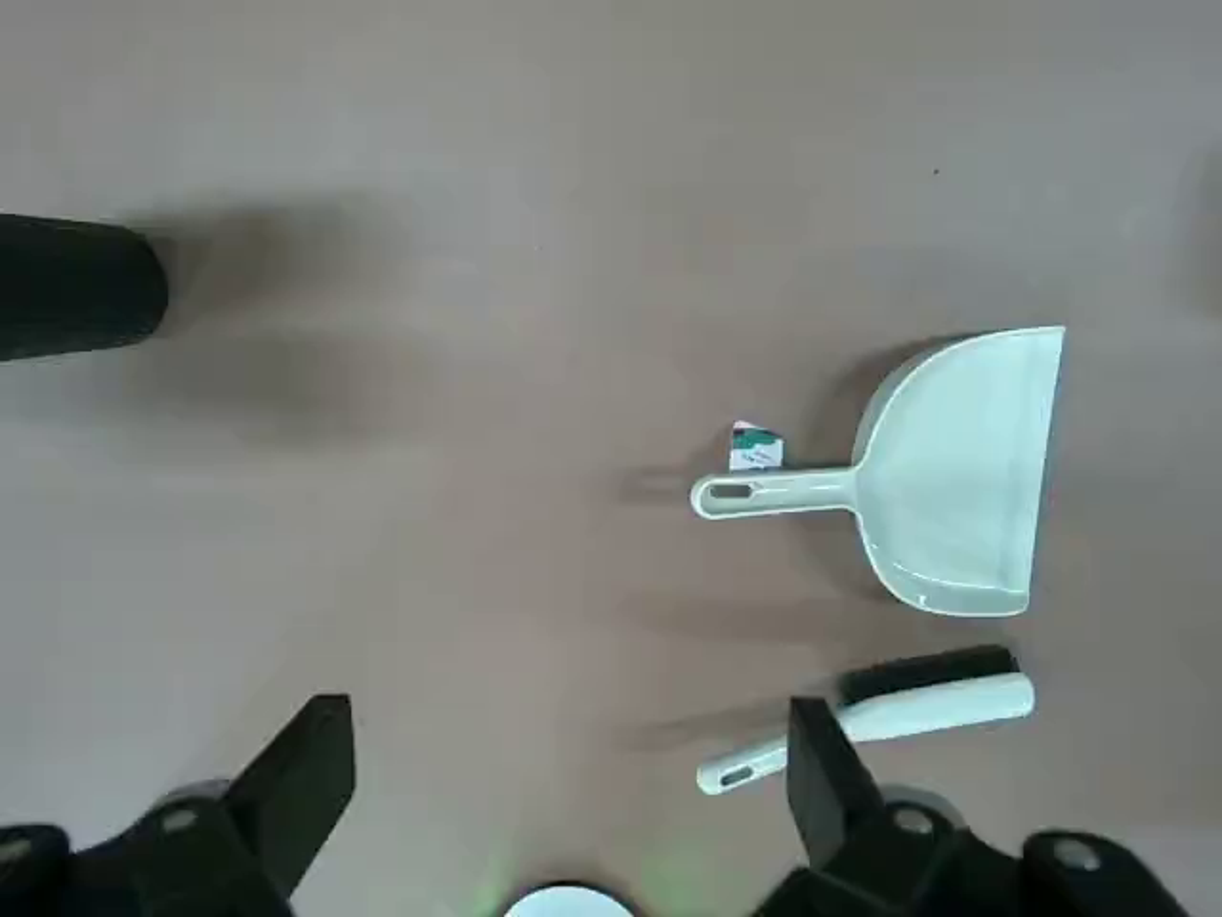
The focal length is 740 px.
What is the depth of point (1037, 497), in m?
0.601
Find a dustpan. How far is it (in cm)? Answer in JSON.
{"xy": [940, 486], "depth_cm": 59.0}
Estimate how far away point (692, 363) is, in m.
0.588
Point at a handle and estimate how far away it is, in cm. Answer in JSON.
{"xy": [739, 495], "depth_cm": 55.7}
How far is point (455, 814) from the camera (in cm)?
69.8
